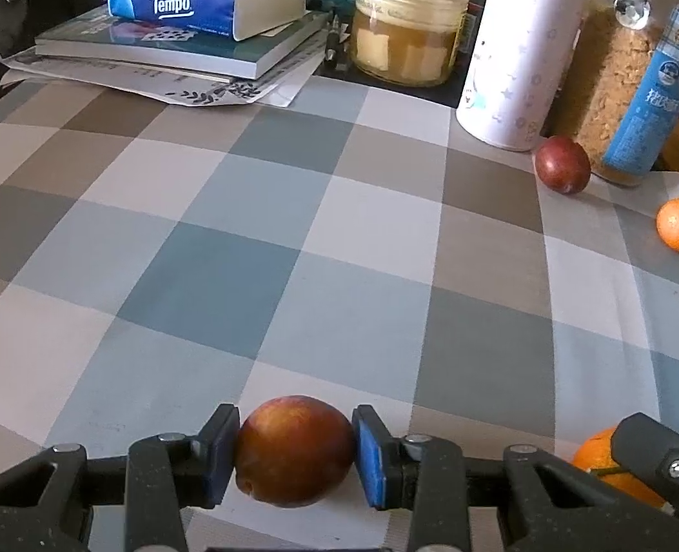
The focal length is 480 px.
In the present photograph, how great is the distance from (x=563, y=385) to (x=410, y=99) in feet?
0.80

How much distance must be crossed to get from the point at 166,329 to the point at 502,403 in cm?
14.3

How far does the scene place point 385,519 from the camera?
0.15 m

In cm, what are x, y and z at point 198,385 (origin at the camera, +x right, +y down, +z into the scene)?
(-5.3, 4.1, 17.4)

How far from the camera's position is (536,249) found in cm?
25.4

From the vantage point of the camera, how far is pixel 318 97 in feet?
1.09

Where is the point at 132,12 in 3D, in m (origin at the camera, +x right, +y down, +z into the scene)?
(-0.184, -0.247, 0.366)

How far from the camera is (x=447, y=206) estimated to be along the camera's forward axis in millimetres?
267

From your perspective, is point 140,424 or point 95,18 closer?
point 140,424

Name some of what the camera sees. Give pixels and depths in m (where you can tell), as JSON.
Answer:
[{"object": "blue label", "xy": [659, 95], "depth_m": 0.256}, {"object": "clear cereal jar", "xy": [638, 44]}, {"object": "checked tablecloth", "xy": [193, 244], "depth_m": 0.222}]

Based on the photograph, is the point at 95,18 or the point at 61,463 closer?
the point at 61,463

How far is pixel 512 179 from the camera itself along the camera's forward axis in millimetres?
297

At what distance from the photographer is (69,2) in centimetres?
51.6

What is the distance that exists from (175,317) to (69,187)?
118mm

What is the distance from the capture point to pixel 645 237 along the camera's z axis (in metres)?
0.28

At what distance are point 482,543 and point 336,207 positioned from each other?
17.6 centimetres

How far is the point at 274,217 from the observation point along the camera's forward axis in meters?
0.24
